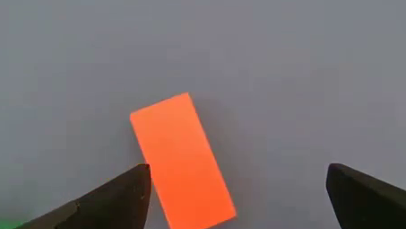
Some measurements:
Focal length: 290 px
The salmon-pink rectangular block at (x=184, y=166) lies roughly 1.1 inches from the fingertips.
